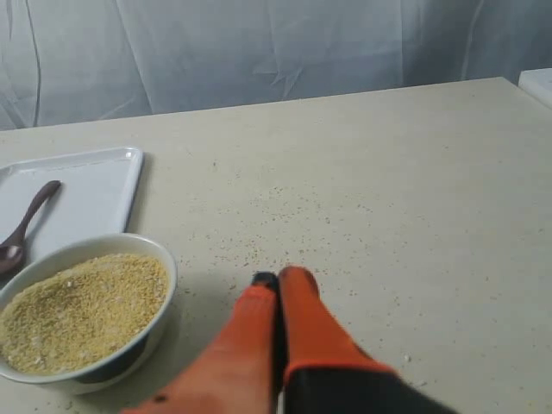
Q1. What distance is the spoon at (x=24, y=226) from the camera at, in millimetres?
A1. 447 millimetres.

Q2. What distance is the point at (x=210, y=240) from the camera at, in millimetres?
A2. 410 millimetres.

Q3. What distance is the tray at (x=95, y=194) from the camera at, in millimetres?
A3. 492 millimetres.

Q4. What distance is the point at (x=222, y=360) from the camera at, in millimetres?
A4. 75 millimetres.

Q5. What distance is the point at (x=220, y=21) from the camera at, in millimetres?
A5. 726 millimetres.

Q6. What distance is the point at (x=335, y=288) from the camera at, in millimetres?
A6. 347 millimetres.

